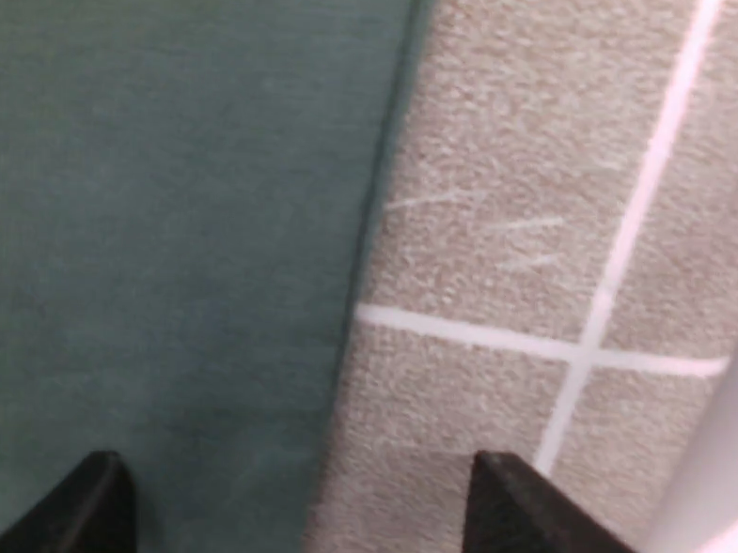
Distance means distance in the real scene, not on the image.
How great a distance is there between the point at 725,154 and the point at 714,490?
0.191ft

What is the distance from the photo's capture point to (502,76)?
104 millimetres

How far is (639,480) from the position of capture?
0.422 feet

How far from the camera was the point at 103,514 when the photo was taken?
0.10 meters

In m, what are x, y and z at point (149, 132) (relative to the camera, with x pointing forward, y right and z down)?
(0.099, -0.026, -0.017)

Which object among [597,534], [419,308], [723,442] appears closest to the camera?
[597,534]

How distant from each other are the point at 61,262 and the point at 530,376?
65 mm

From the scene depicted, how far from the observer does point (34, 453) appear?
4.44 inches

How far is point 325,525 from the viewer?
0.13 metres

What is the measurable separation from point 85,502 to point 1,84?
0.05 meters

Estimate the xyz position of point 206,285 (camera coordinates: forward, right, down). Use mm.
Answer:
(107, -21, 1)

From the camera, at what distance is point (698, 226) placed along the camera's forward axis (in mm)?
114

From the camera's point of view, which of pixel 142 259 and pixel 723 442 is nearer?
pixel 142 259

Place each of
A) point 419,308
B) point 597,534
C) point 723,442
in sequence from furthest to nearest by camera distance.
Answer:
point 723,442 → point 419,308 → point 597,534

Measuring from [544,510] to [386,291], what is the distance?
0.03 meters

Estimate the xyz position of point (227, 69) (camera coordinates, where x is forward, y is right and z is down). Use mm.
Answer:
(97, -16, -24)

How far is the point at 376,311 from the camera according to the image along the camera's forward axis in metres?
0.11

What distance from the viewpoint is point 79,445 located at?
11.3cm

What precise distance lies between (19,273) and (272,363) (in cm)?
3.4

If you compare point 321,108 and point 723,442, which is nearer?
point 321,108

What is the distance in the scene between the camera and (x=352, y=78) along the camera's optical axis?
0.10 metres

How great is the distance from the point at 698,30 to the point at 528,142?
0.02m

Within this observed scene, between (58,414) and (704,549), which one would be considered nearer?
(58,414)
